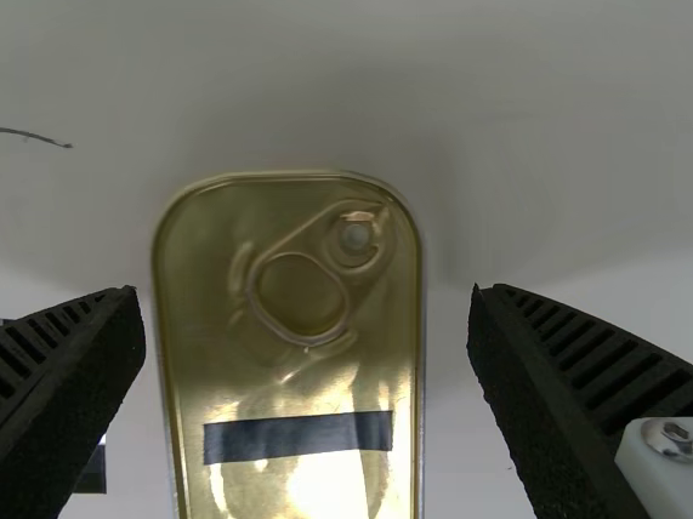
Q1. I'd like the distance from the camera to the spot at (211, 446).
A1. 12.6 cm

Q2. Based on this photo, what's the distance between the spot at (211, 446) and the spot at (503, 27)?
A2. 14.3 cm

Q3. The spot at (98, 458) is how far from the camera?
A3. 15.5 cm

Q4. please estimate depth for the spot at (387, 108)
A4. 14.0 cm

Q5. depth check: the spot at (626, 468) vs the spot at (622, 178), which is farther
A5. the spot at (622, 178)

